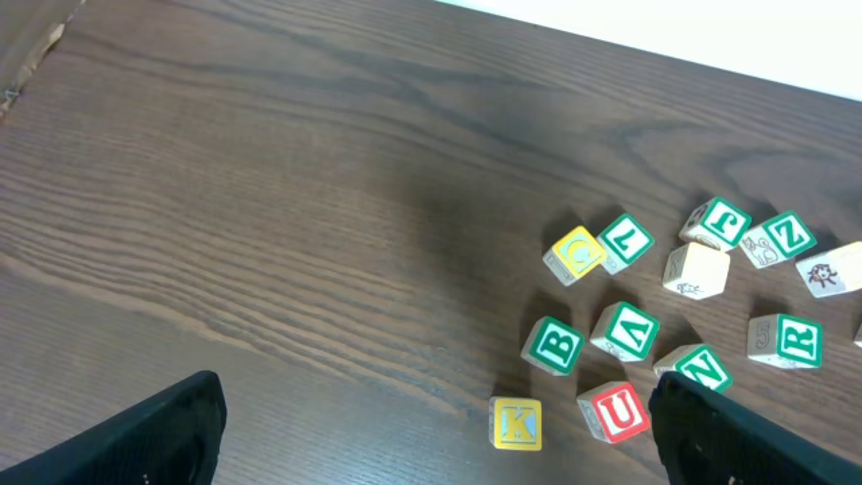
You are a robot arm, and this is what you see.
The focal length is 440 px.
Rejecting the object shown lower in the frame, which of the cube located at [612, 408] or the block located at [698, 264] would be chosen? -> the block
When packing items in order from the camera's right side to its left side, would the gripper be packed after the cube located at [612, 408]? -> yes
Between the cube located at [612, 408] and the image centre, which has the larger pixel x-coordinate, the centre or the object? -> the object
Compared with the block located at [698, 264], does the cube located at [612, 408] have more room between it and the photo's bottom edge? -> no
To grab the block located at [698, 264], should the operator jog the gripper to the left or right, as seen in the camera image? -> right
